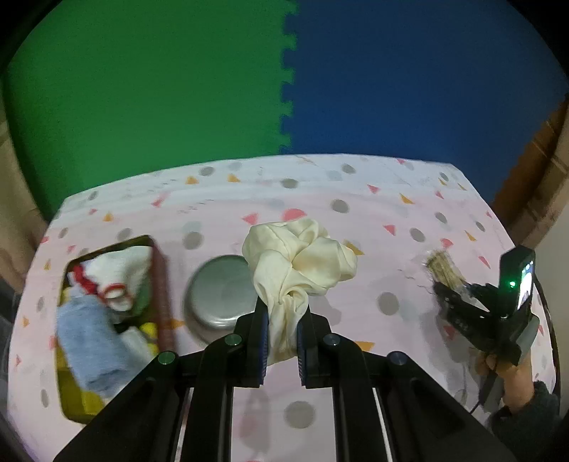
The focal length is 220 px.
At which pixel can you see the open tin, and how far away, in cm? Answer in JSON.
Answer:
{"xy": [162, 277], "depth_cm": 25.0}

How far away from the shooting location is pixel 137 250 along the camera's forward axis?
22.6 cm

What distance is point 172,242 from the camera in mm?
305

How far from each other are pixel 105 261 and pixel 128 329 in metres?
0.086

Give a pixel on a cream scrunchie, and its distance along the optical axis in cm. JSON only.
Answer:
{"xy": [297, 256], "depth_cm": 12.9}

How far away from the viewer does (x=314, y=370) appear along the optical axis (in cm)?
6.7

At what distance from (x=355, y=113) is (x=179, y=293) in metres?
0.474

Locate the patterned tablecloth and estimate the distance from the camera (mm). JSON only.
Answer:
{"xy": [356, 199], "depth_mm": 377}

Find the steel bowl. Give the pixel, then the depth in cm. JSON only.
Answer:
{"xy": [217, 291], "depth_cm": 21.8}

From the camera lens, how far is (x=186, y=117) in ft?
1.176

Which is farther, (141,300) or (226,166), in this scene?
(226,166)

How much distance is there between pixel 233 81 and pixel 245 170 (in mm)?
184

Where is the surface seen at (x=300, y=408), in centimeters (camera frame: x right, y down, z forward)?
(1.8, 17.3, 17.9)

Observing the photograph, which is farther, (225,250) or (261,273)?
(225,250)

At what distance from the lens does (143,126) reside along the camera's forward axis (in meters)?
0.343

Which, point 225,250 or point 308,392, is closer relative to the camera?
point 308,392

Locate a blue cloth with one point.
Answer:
[89, 341]

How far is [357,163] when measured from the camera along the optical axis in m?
0.449

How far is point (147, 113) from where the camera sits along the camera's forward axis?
0.325m

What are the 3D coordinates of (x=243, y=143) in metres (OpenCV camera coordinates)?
(-0.085, -0.208, 0.430)

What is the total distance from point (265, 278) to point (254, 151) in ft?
1.317

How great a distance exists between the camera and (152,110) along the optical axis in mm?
324
